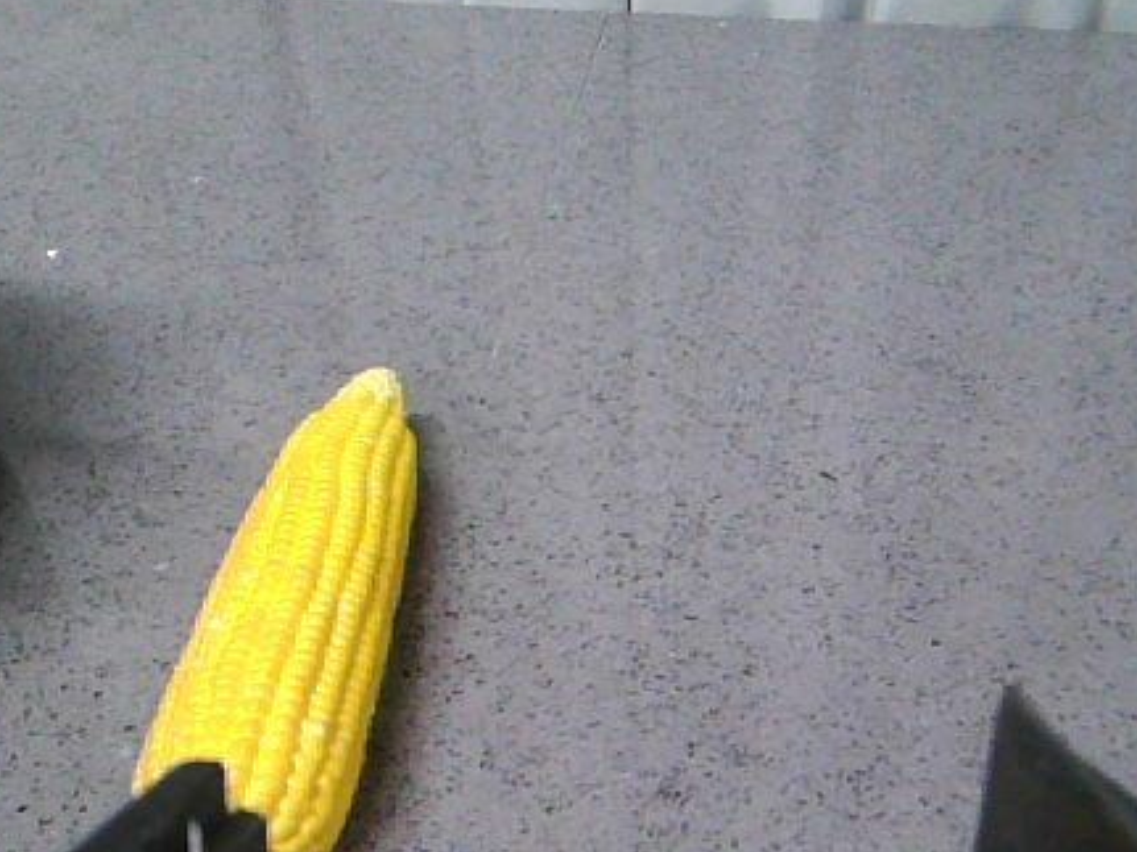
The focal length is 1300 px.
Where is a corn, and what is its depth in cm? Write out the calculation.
Position in the image: (270, 695)
Edge pixels: (213, 584), (387, 653)
Apparent span = √((387 - 213)² + (653 - 584)²) = 187 px
Real span ≈ 4.8 cm
Depth = focal length · real span / apparent span = 1300 · 4.8 / 187 = 33.4 cm
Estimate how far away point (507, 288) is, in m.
0.509
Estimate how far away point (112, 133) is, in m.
0.606
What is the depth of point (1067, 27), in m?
0.671
